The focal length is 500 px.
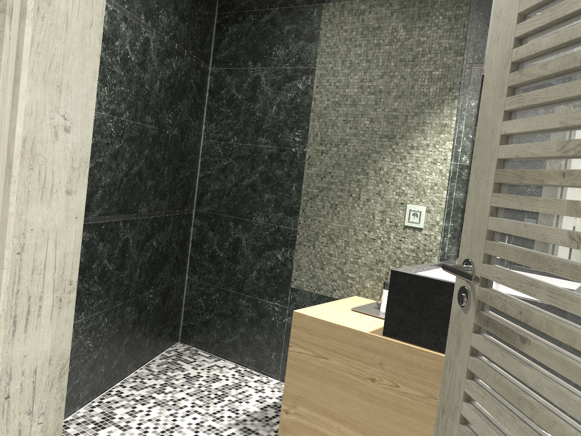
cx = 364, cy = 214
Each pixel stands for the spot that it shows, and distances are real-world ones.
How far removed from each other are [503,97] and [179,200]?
2.88m

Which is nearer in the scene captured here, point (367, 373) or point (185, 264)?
point (367, 373)

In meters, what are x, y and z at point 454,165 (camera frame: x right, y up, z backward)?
(0.52, 0.28, -2.86)

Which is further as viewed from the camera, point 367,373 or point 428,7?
point 428,7

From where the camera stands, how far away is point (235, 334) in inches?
145

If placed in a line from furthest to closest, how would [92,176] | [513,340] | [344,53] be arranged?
[344,53]
[92,176]
[513,340]

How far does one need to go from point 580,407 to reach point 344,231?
92.1 inches

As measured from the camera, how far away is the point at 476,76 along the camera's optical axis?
2807mm

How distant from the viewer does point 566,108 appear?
1.14 metres

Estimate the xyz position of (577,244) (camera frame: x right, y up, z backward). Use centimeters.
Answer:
(44, -6, -103)

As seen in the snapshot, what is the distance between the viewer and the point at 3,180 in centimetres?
65

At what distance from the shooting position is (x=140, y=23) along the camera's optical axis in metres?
2.83

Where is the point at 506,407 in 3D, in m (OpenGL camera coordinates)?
(0.35, -0.48, -1.23)

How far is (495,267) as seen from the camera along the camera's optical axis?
1.34 meters

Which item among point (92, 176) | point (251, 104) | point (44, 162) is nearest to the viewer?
point (44, 162)

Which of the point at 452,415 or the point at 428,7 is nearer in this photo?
the point at 452,415

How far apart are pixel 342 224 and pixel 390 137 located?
64 centimetres

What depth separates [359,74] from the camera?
319 centimetres

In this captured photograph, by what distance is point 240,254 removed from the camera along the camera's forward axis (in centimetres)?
368

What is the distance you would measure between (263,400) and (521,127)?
8.44 ft

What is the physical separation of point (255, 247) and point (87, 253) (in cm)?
120

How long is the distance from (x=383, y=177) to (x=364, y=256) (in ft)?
1.67

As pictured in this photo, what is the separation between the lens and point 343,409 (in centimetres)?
245
